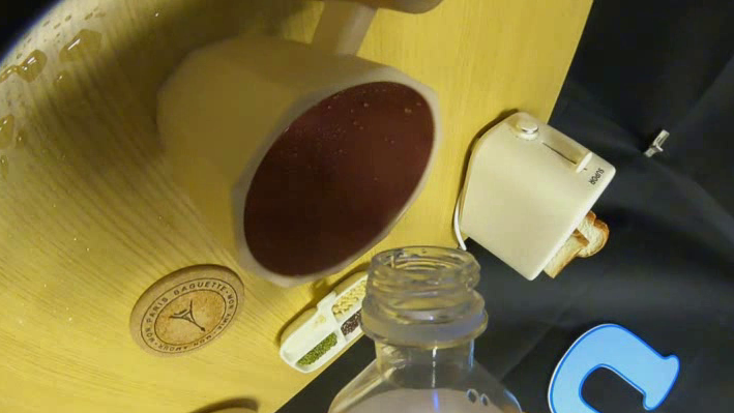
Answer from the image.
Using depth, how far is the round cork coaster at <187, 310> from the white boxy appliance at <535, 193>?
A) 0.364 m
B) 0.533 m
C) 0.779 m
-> A
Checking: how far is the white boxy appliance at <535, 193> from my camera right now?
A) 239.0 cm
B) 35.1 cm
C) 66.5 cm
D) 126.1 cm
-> B
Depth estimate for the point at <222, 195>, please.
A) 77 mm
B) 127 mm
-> A
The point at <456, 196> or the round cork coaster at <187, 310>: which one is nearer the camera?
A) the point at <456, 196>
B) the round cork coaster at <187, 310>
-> B
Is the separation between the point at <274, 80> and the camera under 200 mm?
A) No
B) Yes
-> B
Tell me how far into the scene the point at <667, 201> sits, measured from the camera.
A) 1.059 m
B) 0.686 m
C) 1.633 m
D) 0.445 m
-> B
